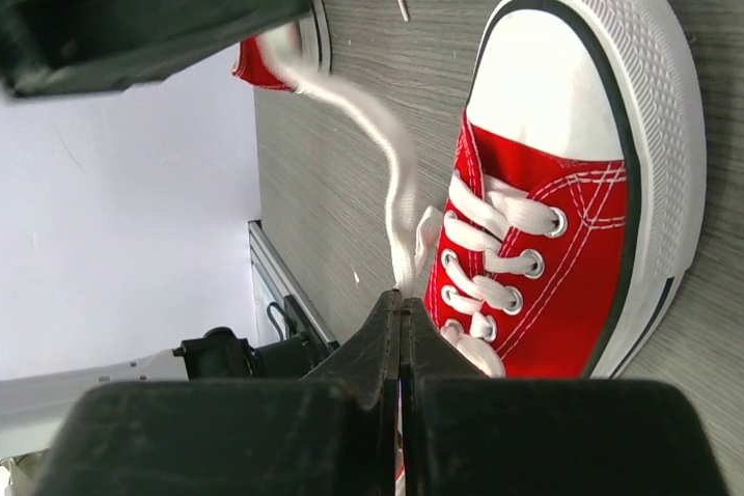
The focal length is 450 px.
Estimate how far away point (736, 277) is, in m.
0.137
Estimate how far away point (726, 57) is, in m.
0.129
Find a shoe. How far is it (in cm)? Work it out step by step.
Pixel: (572, 220)
Endpoints: (456, 162), (702, 213)
Size in the image = sqrt((702 - 456)^2 + (213 - 162)^2) = 251 px
Actual size: about 8.2 cm
Distance from the camera = focal length * actual size / size in the image = 450 * 8.2 / 251 = 14.7 cm
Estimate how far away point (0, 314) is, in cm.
59.9
